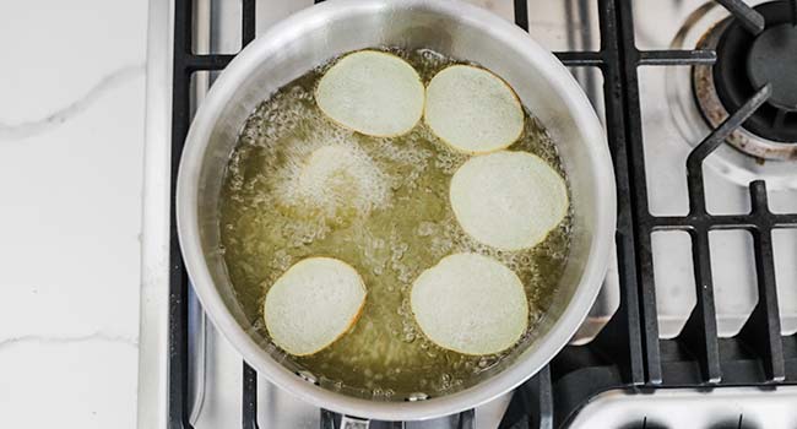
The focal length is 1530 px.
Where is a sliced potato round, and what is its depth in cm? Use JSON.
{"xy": [470, 304], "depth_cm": 86.2}
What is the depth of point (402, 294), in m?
0.866
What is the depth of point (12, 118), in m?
0.964
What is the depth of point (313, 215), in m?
0.875
